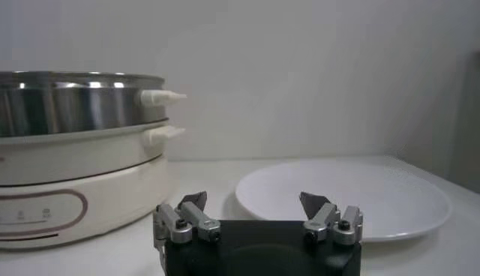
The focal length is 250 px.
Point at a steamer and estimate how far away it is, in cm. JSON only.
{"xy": [75, 162], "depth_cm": 30.7}
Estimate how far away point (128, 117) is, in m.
0.34
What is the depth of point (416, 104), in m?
0.66
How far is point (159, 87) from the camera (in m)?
0.41
